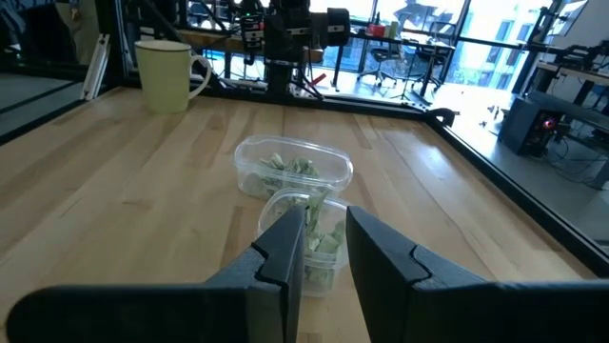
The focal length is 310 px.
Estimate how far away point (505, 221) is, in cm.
40.9
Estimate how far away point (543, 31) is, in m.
3.52
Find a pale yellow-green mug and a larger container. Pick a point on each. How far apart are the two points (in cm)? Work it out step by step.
Pale yellow-green mug: at (166, 61), depth ≈ 53.1 cm
Larger container: at (263, 180), depth ≈ 36.6 cm
Offset across the image ≈ 27.4 cm
Depth offset = 53.1 - 36.6 = 16.5 cm
Total distance = √(offset across the image² + depth offset²) = √(27.4² + 16.5²) = 32.0 cm
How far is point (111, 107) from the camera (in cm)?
57.5
